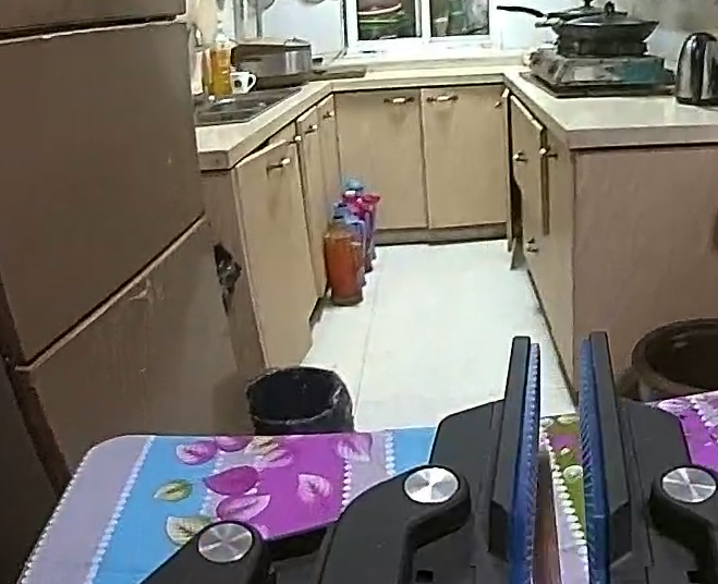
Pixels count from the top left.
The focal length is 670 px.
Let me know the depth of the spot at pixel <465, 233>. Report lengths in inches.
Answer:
122.3in
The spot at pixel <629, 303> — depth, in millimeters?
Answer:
1604mm
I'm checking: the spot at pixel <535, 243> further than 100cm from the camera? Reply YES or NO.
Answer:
YES
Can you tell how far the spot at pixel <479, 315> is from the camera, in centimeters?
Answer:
242.8cm
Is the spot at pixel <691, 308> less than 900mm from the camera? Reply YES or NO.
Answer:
NO
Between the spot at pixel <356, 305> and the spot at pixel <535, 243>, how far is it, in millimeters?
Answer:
763mm
